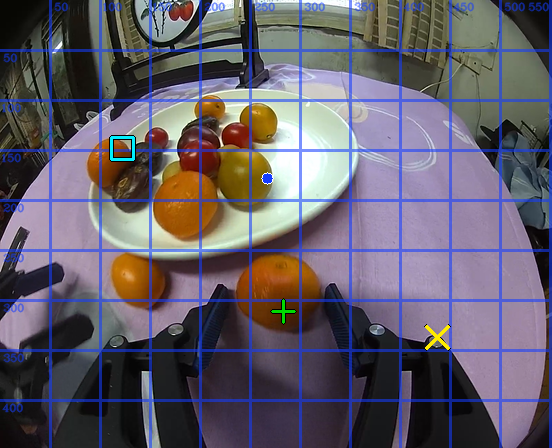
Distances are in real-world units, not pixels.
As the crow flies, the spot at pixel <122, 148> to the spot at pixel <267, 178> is 13.3 centimeters.
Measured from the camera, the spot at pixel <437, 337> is 6.1 centimeters away.
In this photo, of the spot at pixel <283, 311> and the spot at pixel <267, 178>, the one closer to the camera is the spot at pixel <283, 311>.
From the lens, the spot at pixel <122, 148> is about 13.7 centimeters away.
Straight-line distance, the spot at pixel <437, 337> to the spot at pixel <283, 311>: 7.1 centimeters.
